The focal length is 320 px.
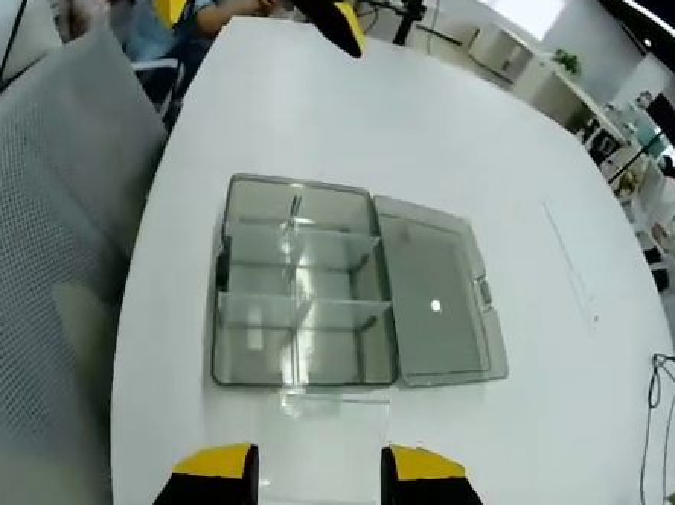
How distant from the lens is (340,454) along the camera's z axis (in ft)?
0.63

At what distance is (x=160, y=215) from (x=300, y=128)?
0.647 feet

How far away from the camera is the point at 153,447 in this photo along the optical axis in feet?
0.52

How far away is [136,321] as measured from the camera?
20.0 centimetres

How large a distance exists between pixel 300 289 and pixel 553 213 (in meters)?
0.48

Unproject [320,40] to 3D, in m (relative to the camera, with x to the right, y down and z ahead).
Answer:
(-0.027, -0.452, 0.573)

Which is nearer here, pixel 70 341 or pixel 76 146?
pixel 70 341

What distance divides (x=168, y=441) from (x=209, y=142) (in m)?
0.29

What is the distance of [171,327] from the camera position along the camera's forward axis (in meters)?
0.21

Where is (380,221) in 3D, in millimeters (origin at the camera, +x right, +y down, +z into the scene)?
(37, -27, 277)

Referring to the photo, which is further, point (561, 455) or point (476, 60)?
point (476, 60)

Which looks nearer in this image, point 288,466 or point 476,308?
point 288,466

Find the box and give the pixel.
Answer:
(296, 289)

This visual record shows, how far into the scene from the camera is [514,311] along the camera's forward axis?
12.47 inches

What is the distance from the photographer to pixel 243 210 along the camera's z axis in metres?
0.27

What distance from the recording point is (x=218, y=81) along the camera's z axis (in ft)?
1.29

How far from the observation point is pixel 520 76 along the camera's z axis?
301.1cm

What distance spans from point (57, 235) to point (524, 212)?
22.11 inches
